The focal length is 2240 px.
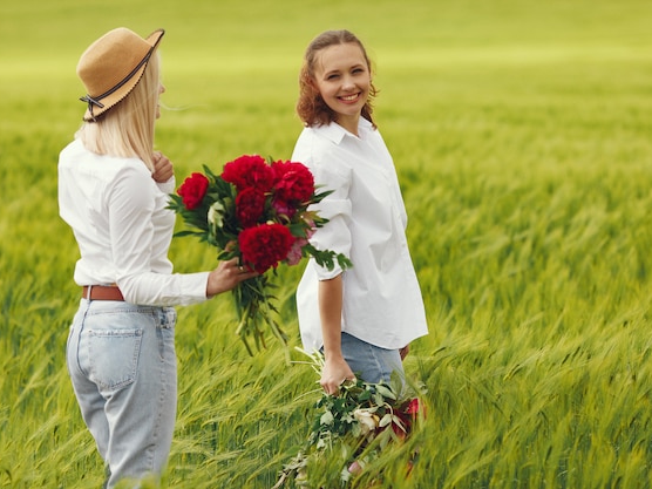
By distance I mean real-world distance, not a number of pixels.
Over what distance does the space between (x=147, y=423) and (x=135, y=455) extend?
0.08 m

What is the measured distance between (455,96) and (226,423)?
27.7 m

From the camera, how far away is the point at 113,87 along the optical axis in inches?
199

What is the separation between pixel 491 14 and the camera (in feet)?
253

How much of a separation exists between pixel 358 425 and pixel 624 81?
33.0 metres

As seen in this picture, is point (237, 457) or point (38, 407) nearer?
point (237, 457)

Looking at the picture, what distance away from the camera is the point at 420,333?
570 centimetres

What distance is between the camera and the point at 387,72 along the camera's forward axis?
154ft

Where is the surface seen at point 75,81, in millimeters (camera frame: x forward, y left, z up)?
(42627, 4764, 3102)

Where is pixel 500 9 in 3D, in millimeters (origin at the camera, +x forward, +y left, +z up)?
(78415, -6088, 8200)

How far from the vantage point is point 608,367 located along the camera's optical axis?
6.79m

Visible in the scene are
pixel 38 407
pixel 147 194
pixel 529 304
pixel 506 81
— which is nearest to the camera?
pixel 147 194

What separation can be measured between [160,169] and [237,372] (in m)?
2.07

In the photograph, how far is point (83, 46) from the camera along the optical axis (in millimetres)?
67143

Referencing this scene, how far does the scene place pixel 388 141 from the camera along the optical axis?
20.3 meters

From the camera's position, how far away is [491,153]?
18165 mm

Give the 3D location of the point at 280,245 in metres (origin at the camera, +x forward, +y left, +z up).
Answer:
(4.60, 0.09, 0.00)

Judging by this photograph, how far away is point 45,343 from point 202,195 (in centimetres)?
457

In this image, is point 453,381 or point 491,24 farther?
point 491,24

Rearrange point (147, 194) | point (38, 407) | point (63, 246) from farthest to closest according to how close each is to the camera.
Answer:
1. point (63, 246)
2. point (38, 407)
3. point (147, 194)

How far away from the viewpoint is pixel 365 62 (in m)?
5.62

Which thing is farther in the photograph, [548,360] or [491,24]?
[491,24]

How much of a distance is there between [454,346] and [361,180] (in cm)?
184
